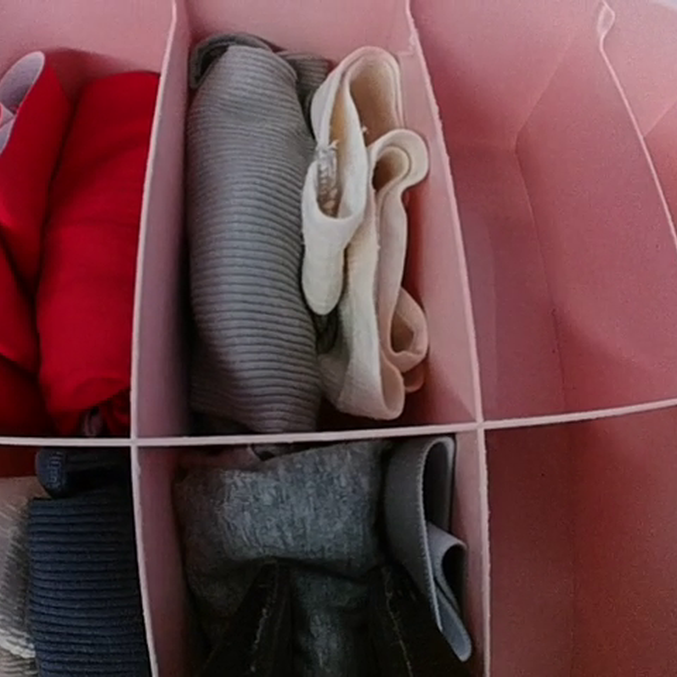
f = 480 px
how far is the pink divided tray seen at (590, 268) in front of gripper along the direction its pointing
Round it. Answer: 6 centimetres
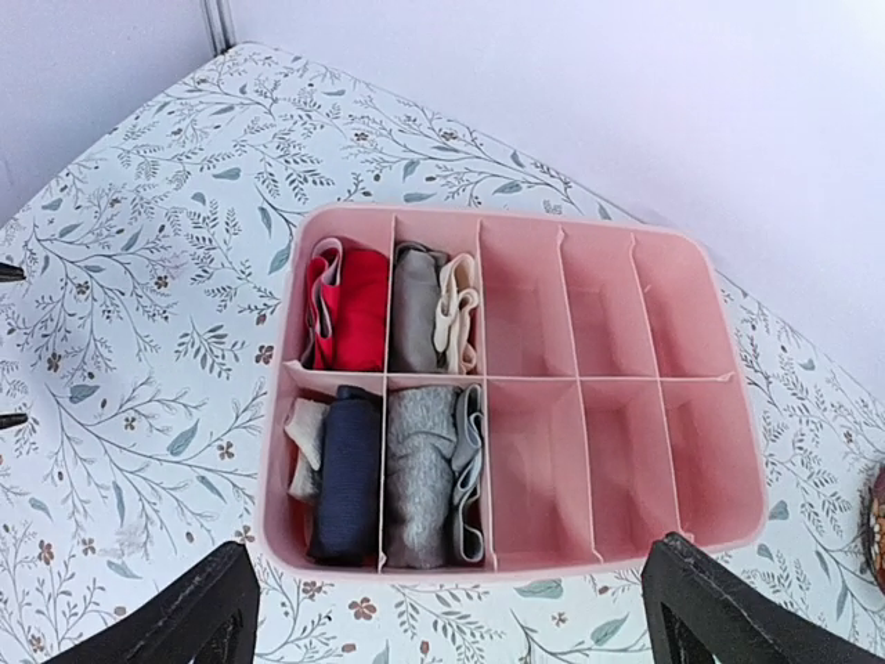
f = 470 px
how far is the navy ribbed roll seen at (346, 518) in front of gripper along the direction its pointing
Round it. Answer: 11 centimetres
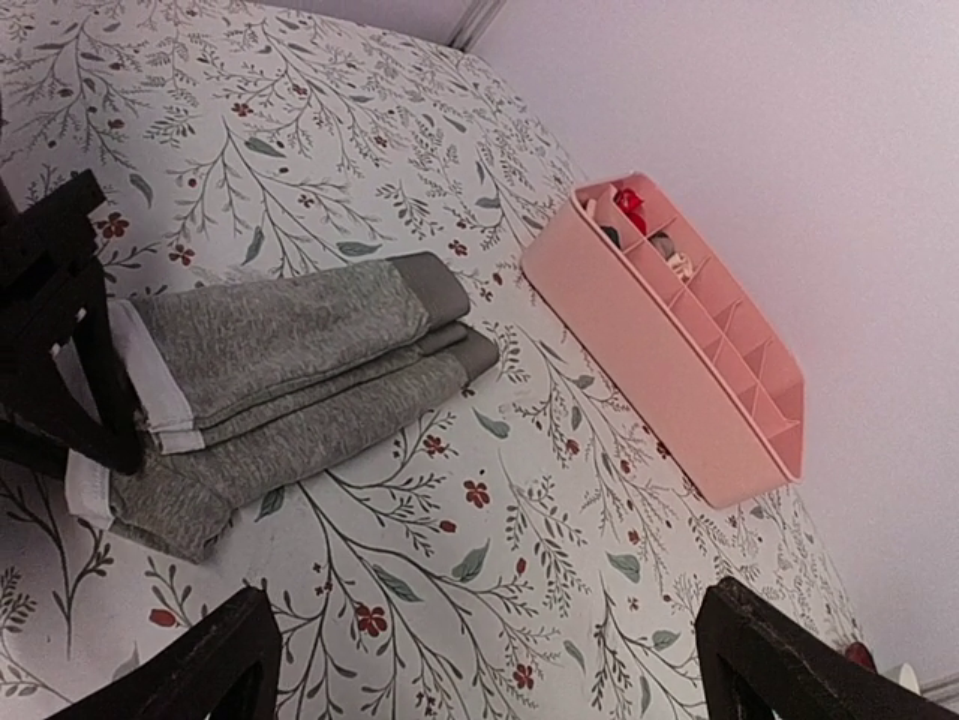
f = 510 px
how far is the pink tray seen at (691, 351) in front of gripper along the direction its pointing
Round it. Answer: 26 centimetres
